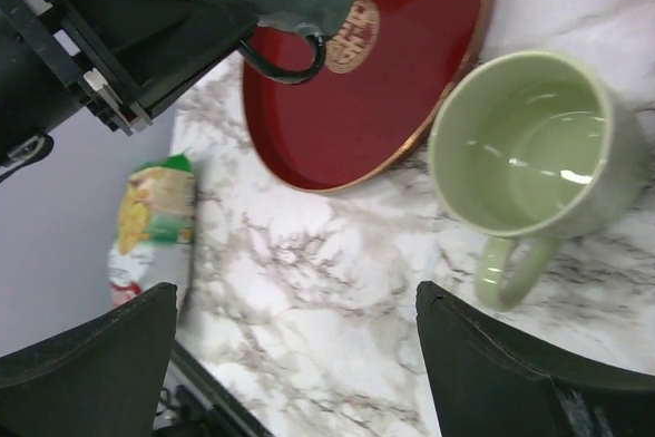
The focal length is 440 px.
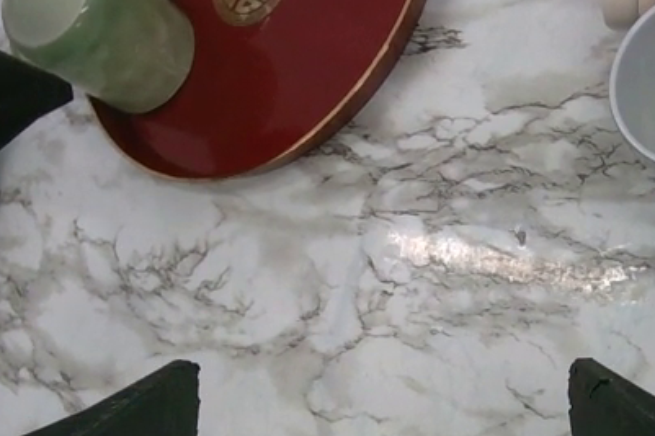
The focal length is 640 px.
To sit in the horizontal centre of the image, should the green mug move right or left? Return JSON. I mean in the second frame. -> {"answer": "right"}
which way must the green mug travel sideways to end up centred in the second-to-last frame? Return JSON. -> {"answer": "left"}
